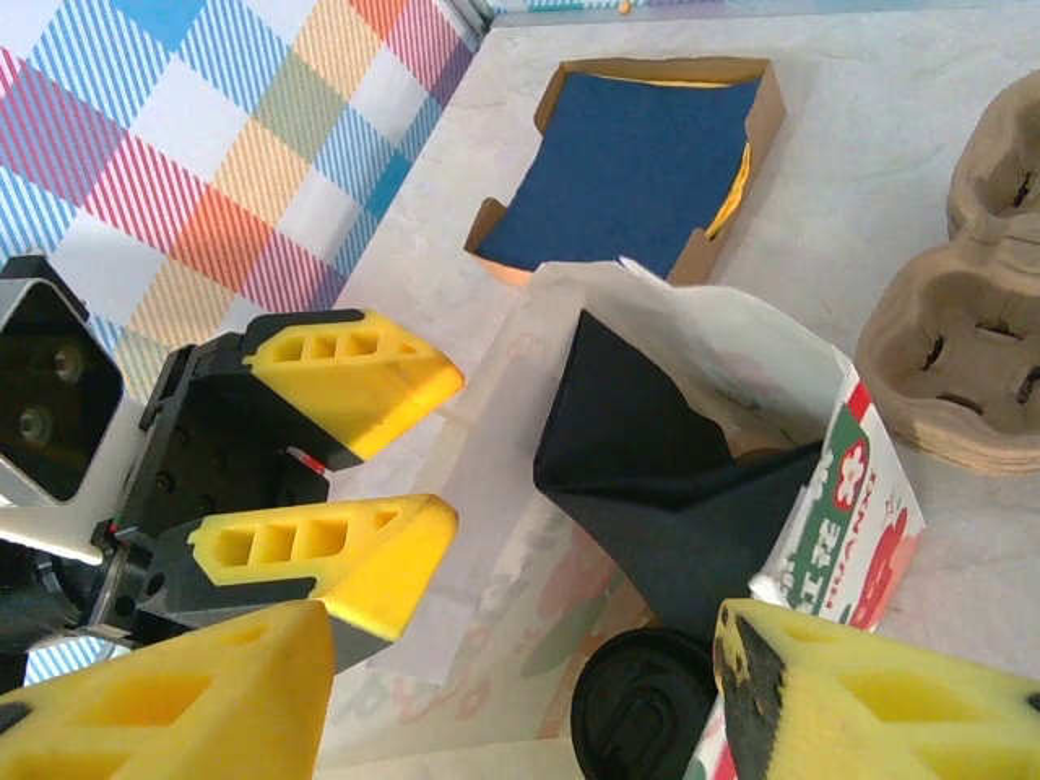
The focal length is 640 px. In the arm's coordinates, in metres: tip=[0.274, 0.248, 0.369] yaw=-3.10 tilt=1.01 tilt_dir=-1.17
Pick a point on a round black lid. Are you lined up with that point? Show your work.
Round black lid: at (644, 691)
Going straight down, the gripper lands at: (822, 686)
Offset right in the picture ≈ -0.064 m
Offset up in the picture ≈ -0.003 m
Picture right, in the arm's axes = (cos(yaw), sin(yaw)) = (cos(-3.10), sin(-3.10)) = (-0.999, -0.042)
Picture up, in the arm's axes = (-sin(yaw), cos(yaw)) = (0.042, -0.999)
Move = offset right × picture right + offset up × picture up = -0.064 × (-0.999, -0.042) + (-0.003) × (0.042, -0.999) = (0.064, 0.006) m
Goal = tip + move = (0.274, 0.248) + (0.064, 0.006) = (0.338, 0.254) m
Length of the move = √(0.064² + 0.006²) = 0.064 m
Lined up (within 0.02 m)? 0.064 ≥ 0.02, so no
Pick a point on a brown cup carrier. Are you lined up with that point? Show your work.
Brown cup carrier: at (948, 353)
Going straight down, the gripper lands at: (822, 686)
Offset right in the picture ≈ 0.105 m
Offset up in the picture ≈ 0.164 m
Picture right, in the arm's axes = (cos(yaw), sin(yaw)) = (cos(-3.10), sin(-3.10)) = (-0.999, -0.042)
Picture up, in the arm's axes = (-sin(yaw), cos(yaw)) = (0.042, -0.999)
Move = offset right × picture right + offset up × picture up = 0.105 × (-0.999, -0.042) + 0.164 × (0.042, -0.999) = (-0.098, -0.168) m
Goal = tip + move = (0.274, 0.248) + (-0.098, -0.168) = (0.176, 0.080) m
Length of the move = √((-0.098)² + (-0.168)²) = 0.194 m
Lined up (within 0.02 m)? 0.194 ≥ 0.02, so no
